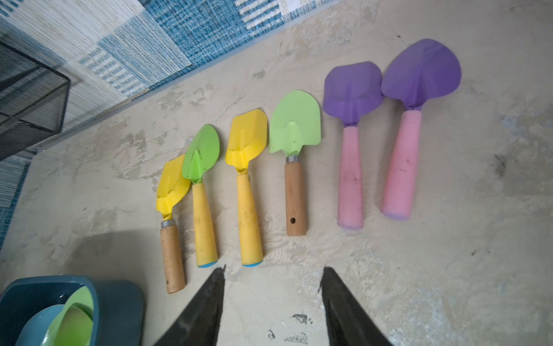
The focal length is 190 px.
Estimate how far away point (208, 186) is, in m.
0.299
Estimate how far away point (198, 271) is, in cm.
26.4
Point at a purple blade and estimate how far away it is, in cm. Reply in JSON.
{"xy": [423, 73], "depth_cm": 20.3}
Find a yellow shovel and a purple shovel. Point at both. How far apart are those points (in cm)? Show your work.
Yellow shovel: pixel (248, 129), depth ≈ 27.3 cm
Purple shovel: pixel (354, 96), depth ≈ 22.3 cm
Offset in the image plane ≈ 13.0 cm
Depth offset = 27.3 - 22.3 = 5.0 cm
Straight-line distance = √(offset in the image plane² + depth offset²) = √(13.0² + 5.0²) = 13.9 cm
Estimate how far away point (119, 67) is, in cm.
41.3
